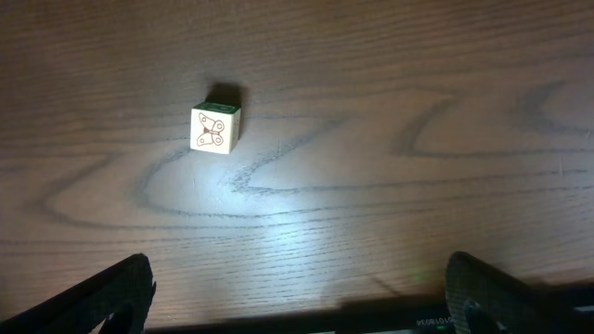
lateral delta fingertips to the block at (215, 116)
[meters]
left: 0.056 meters
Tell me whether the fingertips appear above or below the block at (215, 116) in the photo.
below
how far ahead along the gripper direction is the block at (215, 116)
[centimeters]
13.4 centimeters
